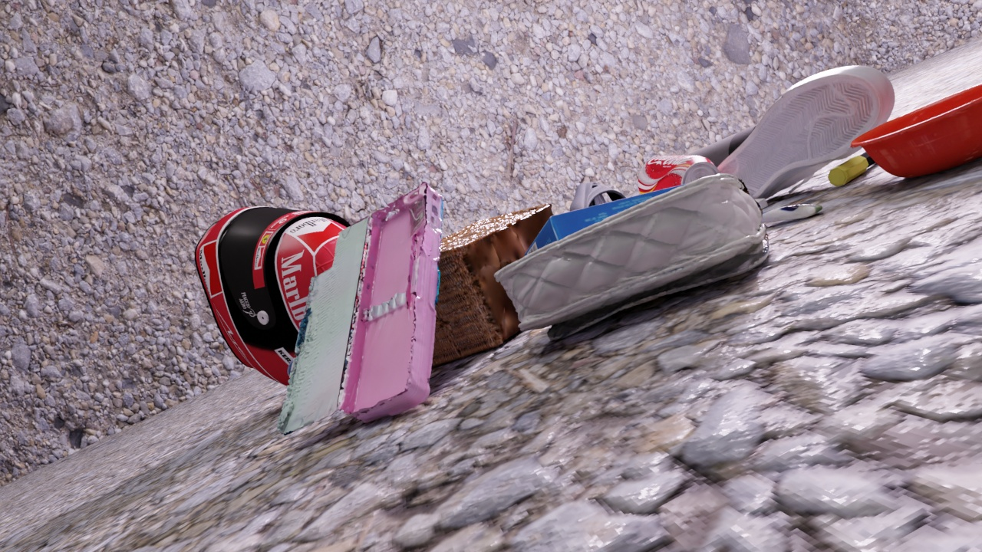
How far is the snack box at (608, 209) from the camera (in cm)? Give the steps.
Edge pixels: (526, 252), (673, 187)
True span across the view ≈ 15.2 cm
Span in pixels = √((673 − 526)² + (252 − 187)²) = 161 px
Focal length ≈ 700 px
Distance from the camera = focal length × true span / span in pixels = 700 × 15.2 / 161 = 66.1 cm
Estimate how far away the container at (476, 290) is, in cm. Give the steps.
Edge pixels: (550, 205), (435, 365)
True span across the view ≈ 21.2 cm
Span in pixels = √((550 − 435)² + (365 − 205)²) = 197 px
Distance from the camera = focal length × true span / span in pixels = 700 × 21.2 / 197 = 75.3 cm
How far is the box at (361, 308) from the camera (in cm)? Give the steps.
Edge pixels: (427, 184), (281, 432)
True span across the view ≈ 26.7 cm
Span in pixels = √((427 − 281)² + (432 − 184)²) = 288 px
Distance from the camera = focal length × true span / span in pixels = 700 × 26.7 / 288 = 64.9 cm
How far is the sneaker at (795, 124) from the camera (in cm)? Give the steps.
Edge pixels: (753, 198), (880, 71)
True span across the view ≈ 19.0 cm
Span in pixels = √((880 − 753)² + (198 − 71)²) = 180 px
Distance from the camera = focal length × true span / span in pixels = 700 × 19.0 / 180 = 73.9 cm
